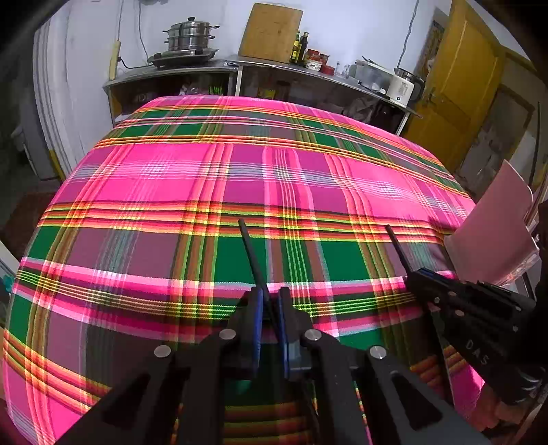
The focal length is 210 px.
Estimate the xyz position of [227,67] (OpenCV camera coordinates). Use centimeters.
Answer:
(-20.7, -81.0, 72.9)

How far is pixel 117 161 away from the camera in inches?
7.16

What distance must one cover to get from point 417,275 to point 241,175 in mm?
183

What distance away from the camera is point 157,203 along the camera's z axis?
15.6 cm

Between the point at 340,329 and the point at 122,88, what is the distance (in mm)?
1421

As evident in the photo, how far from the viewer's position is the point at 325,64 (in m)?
0.998

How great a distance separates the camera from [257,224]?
6.40 inches

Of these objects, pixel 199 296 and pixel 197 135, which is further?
pixel 197 135

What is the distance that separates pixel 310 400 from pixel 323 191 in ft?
0.590

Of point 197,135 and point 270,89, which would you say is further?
point 270,89

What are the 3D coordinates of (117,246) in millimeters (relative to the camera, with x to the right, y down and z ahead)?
(-114, 5, 126)

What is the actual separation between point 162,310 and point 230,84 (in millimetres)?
1085

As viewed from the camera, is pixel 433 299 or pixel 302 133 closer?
pixel 433 299

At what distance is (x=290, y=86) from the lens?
1.107m

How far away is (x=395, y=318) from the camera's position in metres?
0.133

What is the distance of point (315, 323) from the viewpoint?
4.89 inches

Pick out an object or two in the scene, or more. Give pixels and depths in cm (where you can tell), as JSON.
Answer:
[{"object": "white kettle", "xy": [402, 87], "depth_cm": 78.8}, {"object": "plaid tablecloth", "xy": [205, 178], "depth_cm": 18.4}, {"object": "steamer pot", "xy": [190, 35]}, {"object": "yellow door", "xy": [459, 85]}, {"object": "thin black chopstick", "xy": [251, 253], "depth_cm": 14.6}, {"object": "steel counter", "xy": [192, 70], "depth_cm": 69.5}]

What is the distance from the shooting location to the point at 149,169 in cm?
18.1
